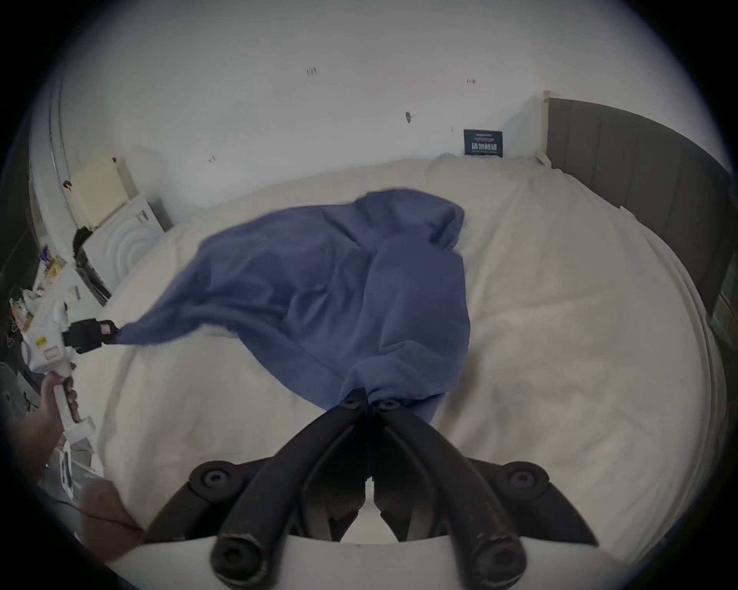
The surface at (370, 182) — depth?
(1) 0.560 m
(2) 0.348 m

(1)

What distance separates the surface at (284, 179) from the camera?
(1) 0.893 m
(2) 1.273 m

(1)

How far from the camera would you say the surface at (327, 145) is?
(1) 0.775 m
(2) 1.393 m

(1)

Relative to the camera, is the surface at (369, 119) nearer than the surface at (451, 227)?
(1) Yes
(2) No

(2)

